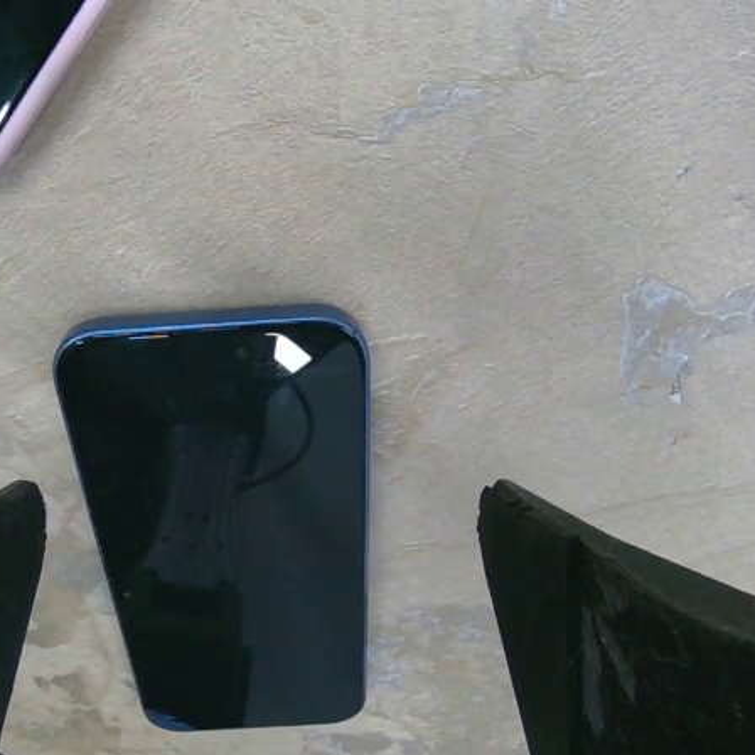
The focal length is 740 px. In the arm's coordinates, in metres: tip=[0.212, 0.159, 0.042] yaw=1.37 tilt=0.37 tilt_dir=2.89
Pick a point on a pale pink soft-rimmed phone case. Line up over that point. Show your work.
Pale pink soft-rimmed phone case: pixel (59, 54)
Spot straight below the gripper: (260, 421)
Offset right in the image ~ -0.034 m
Offset up in the image ~ 0.079 m
Image right, in the arm's axes = (cos(yaw), sin(yaw)) = (cos(1.37), sin(1.37)) = (0.199, 0.980)
Image up, in the arm's axes = (-sin(yaw), cos(yaw)) = (-0.980, 0.199)
Move = offset right * image right + offset up * image up = -0.034 * (0.199, 0.980) + 0.079 * (-0.980, 0.199) = (-0.084, -0.018) m
New position = tip + move = (0.212, 0.159) + (-0.084, -0.018) = (0.128, 0.141) m
Distance to move = sqrt((-0.084)**2 + (-0.018)**2) = 0.086 m
Lined up to begin with (within 0.02 m)? 0.086 >= 0.02, so no
